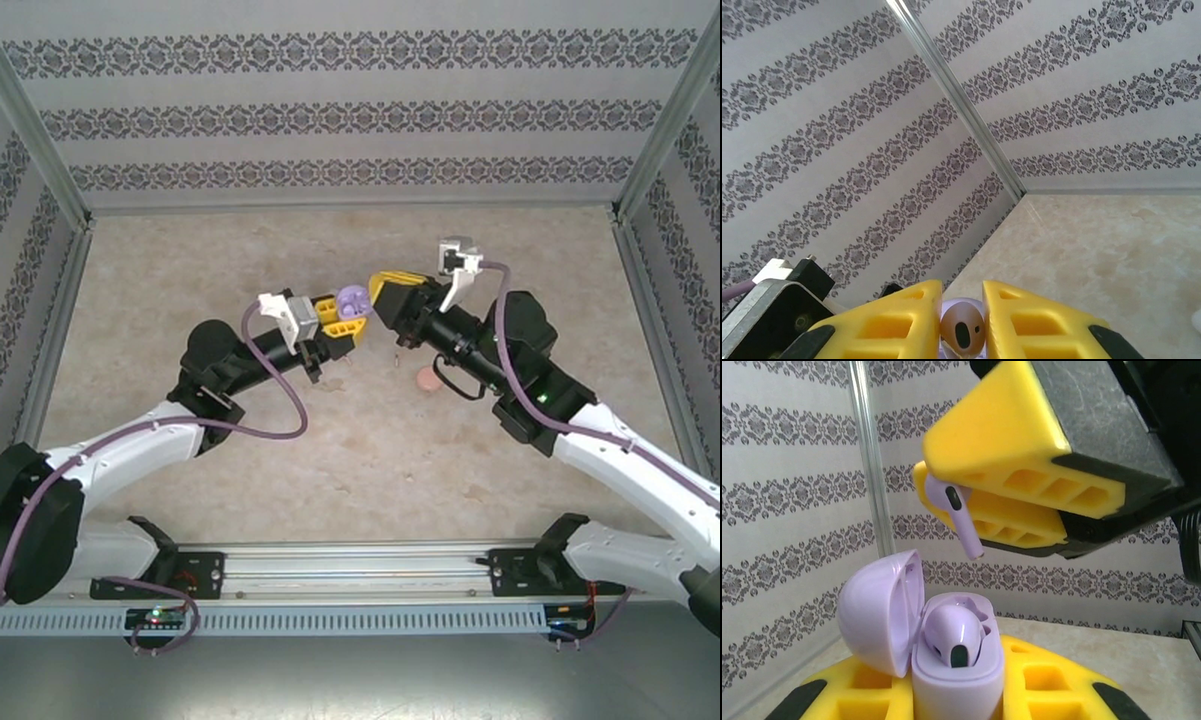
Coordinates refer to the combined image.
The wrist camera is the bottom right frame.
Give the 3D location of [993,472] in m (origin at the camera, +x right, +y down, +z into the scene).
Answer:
(0.010, -0.019, 0.080)

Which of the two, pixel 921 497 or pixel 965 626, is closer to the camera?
pixel 965 626

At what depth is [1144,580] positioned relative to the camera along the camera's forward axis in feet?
2.026

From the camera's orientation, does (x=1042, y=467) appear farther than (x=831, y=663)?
No

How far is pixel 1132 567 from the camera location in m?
0.620

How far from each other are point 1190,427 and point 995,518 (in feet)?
0.222

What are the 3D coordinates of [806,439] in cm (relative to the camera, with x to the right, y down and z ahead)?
(-32.6, -22.5, 63.3)

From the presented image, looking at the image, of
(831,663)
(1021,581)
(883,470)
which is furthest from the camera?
(883,470)

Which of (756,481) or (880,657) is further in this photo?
(756,481)

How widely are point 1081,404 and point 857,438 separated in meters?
0.785

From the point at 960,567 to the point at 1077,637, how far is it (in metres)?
0.333

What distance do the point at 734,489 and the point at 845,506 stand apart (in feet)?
0.833

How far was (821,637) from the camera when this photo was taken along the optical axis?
68.0 cm

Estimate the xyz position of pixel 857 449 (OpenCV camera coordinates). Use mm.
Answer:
(-260, -245, 768)

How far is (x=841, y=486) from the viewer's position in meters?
0.726

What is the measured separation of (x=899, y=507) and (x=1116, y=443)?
772mm

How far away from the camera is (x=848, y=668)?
0.068 meters

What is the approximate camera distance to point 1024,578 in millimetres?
729

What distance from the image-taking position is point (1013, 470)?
79 mm

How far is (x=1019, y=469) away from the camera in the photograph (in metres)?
0.078

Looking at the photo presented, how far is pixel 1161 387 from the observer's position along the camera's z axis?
9.9 centimetres

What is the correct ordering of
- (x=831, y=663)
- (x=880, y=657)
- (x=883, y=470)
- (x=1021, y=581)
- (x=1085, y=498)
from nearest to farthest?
(x=880, y=657)
(x=1085, y=498)
(x=831, y=663)
(x=1021, y=581)
(x=883, y=470)
